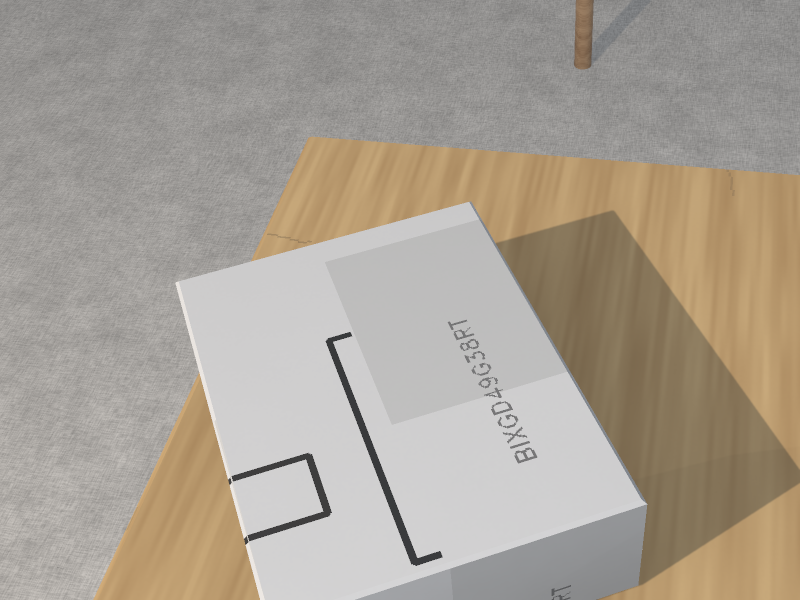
> How distant is pixel (x=610, y=13) from the box at (x=407, y=424)?
About 75.2 inches
> how far away is the box at (x=407, y=424) from the camera in this shot
About 8.9 inches
> Please determine how far apart pixel (x=399, y=539) and pixel (x=3, y=104) are.
About 76.2 inches
> distance camera pixel (x=343, y=272)
About 10.1 inches
